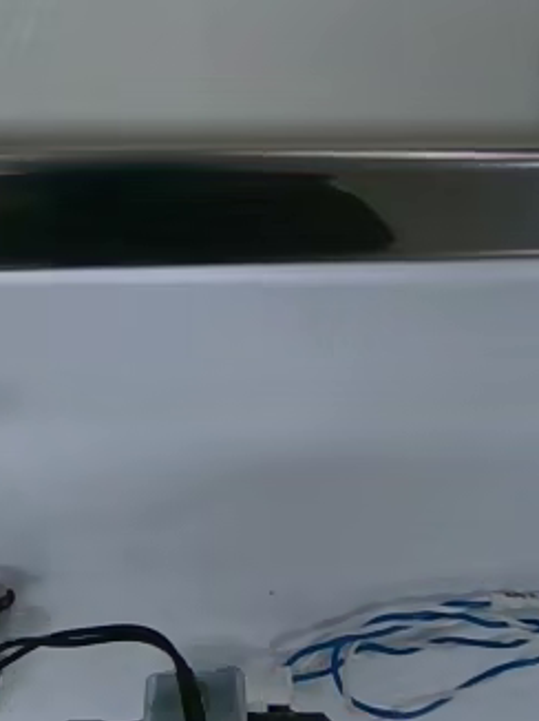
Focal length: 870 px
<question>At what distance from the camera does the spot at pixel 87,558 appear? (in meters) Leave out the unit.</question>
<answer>0.139</answer>
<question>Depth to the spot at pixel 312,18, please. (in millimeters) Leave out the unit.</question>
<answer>110</answer>
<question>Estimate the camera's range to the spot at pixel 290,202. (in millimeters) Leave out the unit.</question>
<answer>115</answer>
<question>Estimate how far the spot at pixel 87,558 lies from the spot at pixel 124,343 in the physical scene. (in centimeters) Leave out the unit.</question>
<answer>3.9</answer>
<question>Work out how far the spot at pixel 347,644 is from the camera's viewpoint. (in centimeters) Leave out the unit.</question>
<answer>15.9</answer>
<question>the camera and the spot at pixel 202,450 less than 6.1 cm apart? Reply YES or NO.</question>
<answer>NO.</answer>
